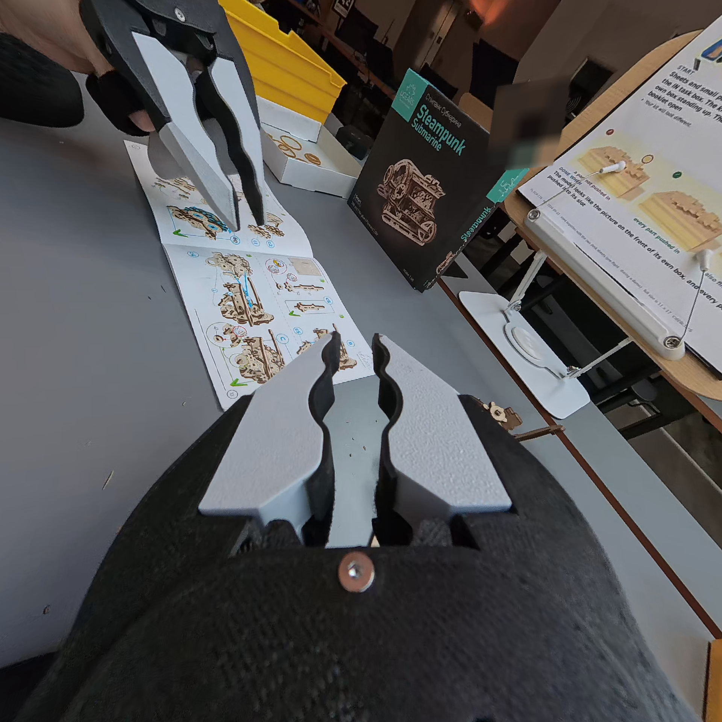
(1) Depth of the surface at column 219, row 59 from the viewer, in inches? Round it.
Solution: about 8 inches
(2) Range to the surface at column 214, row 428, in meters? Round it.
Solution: about 0.08 meters
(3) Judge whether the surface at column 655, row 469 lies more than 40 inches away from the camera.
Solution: yes
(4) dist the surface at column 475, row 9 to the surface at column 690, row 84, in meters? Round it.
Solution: about 6.15 meters
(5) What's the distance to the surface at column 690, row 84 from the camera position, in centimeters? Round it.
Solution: about 30 centimeters
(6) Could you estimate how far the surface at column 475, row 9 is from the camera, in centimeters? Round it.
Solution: about 420 centimeters
